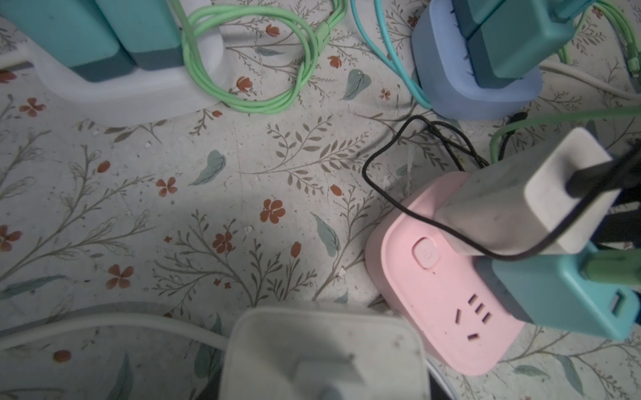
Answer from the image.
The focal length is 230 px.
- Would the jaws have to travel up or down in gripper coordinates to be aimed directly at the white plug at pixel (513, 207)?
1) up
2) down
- 1) up
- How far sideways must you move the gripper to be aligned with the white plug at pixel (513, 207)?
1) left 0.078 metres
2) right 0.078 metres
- 2) right 0.078 metres
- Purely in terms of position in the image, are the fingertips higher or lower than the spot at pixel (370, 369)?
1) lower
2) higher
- 2) higher
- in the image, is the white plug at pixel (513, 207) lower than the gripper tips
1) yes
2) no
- 2) no
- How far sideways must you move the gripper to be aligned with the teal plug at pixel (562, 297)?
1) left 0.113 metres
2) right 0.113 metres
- 2) right 0.113 metres
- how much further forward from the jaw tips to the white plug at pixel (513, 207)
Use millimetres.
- 17 millimetres
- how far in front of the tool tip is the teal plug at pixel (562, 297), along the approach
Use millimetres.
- 11 millimetres
